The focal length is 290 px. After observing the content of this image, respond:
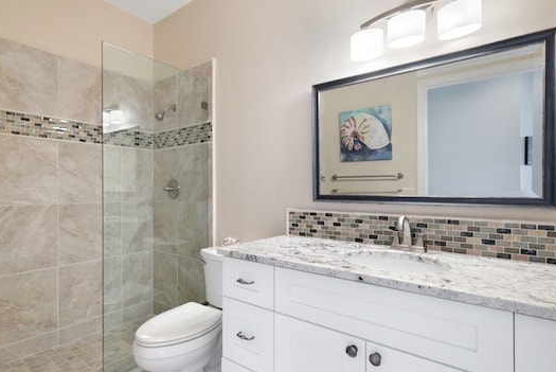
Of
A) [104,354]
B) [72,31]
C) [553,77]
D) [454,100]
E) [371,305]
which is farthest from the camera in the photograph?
[72,31]

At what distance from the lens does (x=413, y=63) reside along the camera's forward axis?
4.45 ft

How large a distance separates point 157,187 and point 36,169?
2.62ft

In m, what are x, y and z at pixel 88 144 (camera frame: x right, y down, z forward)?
(-1.44, -0.31, 2.22)

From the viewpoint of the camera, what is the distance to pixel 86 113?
7.28 feet

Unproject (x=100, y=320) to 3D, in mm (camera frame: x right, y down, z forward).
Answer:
(-1375, 1042, 2231)

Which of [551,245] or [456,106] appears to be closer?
[551,245]

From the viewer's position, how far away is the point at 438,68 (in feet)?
4.28

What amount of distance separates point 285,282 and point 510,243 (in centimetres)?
86

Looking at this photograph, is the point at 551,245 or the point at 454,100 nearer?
the point at 551,245

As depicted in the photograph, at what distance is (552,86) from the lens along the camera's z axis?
107 centimetres

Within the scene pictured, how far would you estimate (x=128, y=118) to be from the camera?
193 cm

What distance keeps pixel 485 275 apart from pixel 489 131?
581 millimetres

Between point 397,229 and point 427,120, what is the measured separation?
501mm

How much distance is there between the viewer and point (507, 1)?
1167 mm

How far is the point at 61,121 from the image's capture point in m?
2.09

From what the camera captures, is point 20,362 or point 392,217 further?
point 20,362

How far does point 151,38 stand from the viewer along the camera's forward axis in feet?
8.79

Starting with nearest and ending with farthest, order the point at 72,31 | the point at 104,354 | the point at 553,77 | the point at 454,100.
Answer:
the point at 553,77, the point at 454,100, the point at 104,354, the point at 72,31

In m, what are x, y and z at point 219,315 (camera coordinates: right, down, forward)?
(-0.32, 0.71, 1.59)

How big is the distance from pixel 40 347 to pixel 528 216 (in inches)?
113

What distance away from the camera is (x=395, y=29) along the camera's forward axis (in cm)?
134

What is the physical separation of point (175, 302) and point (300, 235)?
1177mm
